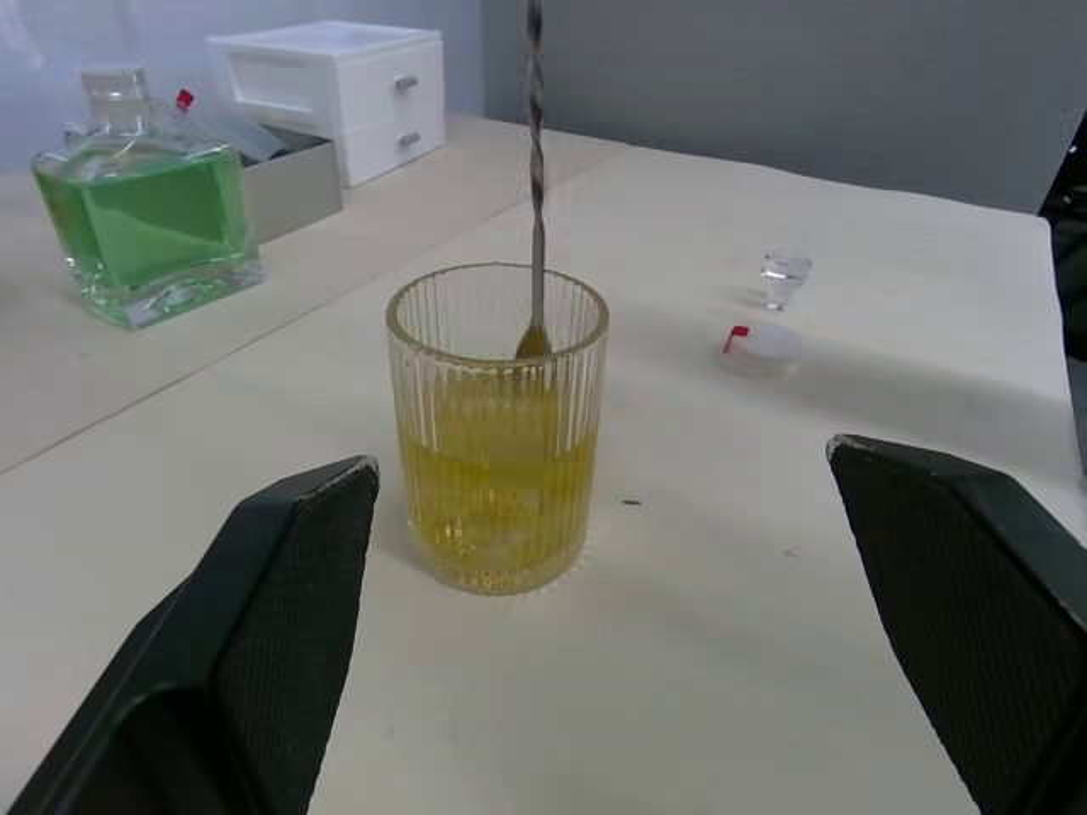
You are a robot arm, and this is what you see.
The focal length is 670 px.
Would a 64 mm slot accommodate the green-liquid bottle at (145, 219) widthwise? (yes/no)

No

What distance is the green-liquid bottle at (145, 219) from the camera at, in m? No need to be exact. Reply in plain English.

The depth of the green-liquid bottle at (145, 219) is 0.36 m.

